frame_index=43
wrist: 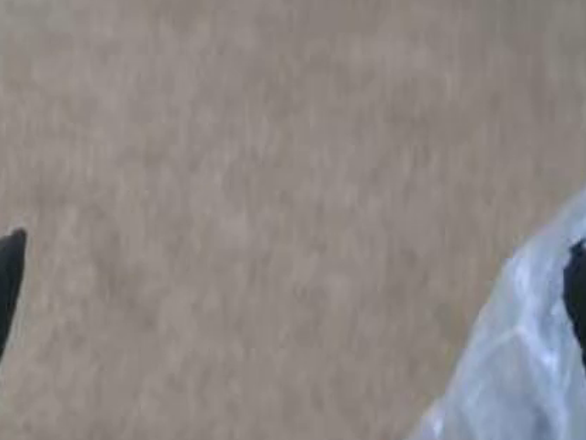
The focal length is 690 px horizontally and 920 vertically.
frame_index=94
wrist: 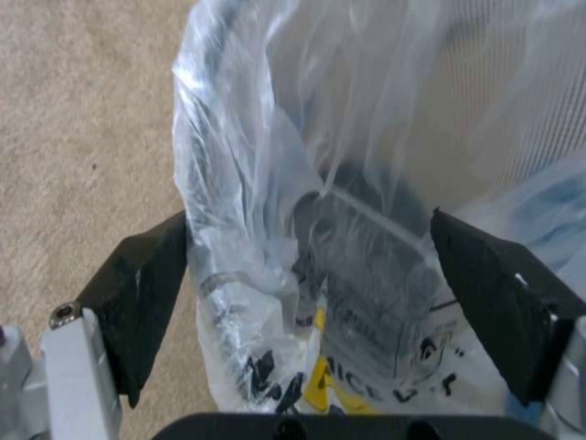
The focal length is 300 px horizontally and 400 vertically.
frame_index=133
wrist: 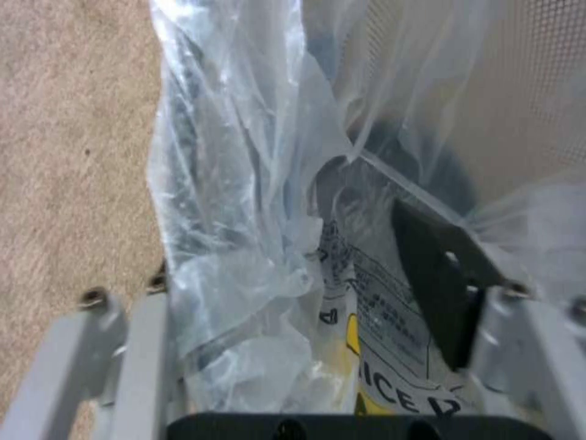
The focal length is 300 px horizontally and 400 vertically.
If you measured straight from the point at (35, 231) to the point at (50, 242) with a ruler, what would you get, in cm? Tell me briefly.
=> Just about 2.2 centimeters.
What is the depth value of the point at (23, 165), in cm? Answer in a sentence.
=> The camera is 34.9 centimeters from the point at (23, 165).
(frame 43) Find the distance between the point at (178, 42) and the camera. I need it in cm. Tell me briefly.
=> Roughly 74.4 centimeters from the viewpoint.
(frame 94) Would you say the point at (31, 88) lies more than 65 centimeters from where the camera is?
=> no
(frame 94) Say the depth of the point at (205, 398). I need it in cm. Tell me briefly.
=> Looks like 33.6 centimeters.
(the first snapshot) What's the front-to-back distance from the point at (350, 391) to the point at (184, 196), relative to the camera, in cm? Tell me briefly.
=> Close to 11.0 centimeters.
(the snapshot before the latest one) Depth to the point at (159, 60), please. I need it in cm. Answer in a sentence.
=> I'd estimate 41.0 centimeters.
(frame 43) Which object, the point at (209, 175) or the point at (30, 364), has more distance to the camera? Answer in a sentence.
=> The farther one is the point at (209, 175).
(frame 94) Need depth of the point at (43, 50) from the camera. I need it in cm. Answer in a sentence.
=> The depth is 41.8 centimeters.
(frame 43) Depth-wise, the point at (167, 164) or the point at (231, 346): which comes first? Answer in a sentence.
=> The point at (231, 346) is in front.
